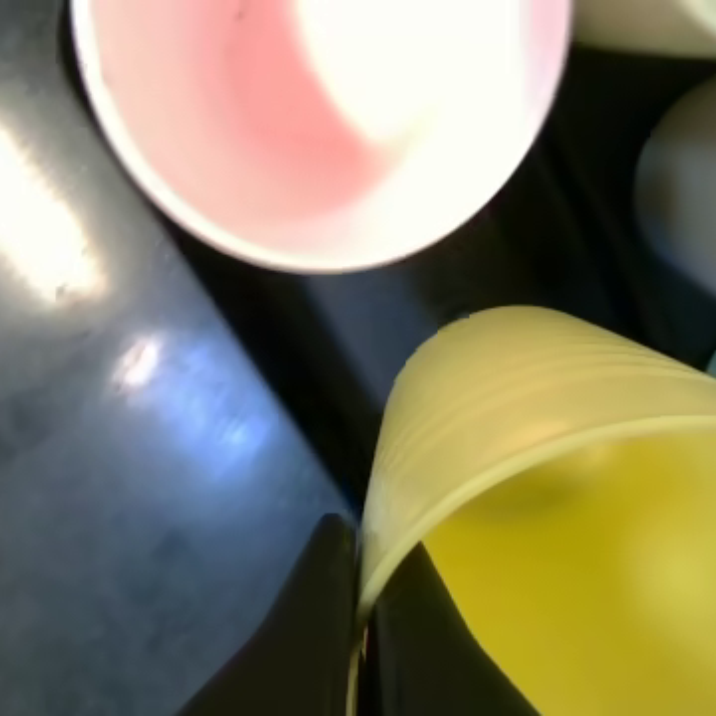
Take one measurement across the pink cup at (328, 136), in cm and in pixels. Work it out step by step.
Actual size ≈ 6.9 cm
Endpoints: (108, 136), (534, 136)
Size in pixels = 534 − 108 = 426 px
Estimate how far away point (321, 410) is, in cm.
21.7
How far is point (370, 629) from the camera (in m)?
0.077
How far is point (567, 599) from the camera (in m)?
0.134
